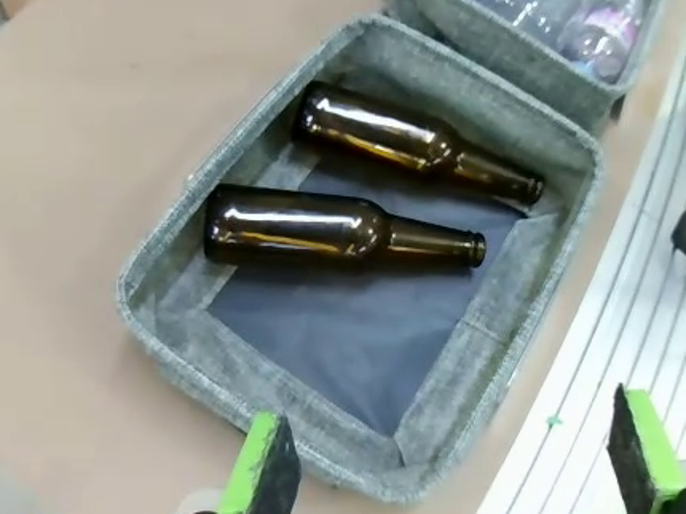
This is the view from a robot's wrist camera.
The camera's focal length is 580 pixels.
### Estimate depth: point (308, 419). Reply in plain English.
The distance between the lens and point (308, 419) is 36.6 cm.

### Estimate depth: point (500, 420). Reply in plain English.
The distance between the lens and point (500, 420) is 39.1 cm.

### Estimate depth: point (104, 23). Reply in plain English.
The distance between the lens and point (104, 23) is 49.5 cm.

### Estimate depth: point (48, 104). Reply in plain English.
The distance between the lens and point (48, 104) is 45.6 cm.

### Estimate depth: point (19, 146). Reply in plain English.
The distance between the lens and point (19, 146) is 43.9 cm.

